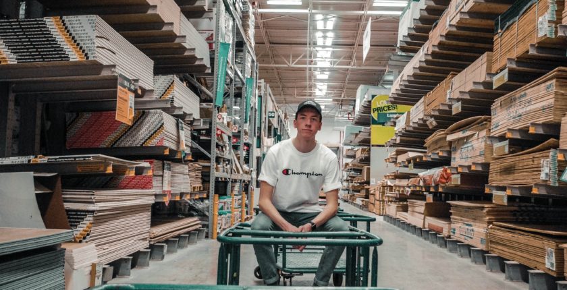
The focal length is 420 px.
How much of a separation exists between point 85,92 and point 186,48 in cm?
138

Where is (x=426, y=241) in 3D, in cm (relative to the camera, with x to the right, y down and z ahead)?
(228, 153, 663)

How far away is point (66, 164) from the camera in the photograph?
10.3ft

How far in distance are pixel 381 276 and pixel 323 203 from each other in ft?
6.47

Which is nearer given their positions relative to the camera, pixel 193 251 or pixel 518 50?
pixel 518 50

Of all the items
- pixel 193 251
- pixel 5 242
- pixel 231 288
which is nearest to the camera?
pixel 231 288

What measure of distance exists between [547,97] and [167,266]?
3.75m

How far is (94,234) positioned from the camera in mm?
3117

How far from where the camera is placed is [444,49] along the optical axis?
6.18m

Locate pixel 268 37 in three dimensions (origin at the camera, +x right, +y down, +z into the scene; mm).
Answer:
(-617, -4577, 17734)

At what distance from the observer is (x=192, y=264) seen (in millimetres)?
4141

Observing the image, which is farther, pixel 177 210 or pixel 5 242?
pixel 177 210

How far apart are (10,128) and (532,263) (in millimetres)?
4703

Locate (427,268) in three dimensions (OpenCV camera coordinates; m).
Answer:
(1.49, 1.28, 4.32)

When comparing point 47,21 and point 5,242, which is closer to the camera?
point 5,242

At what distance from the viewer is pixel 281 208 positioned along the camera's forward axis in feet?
10.1

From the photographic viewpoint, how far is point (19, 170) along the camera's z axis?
3.21 metres

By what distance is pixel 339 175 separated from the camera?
316cm

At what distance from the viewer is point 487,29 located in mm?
5566

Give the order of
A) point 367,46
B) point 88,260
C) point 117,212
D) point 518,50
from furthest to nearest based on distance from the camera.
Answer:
point 367,46 → point 518,50 → point 117,212 → point 88,260

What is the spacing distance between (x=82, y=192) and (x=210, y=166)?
3.06 metres

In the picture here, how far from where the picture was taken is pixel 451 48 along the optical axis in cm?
614

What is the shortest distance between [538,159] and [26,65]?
434 centimetres
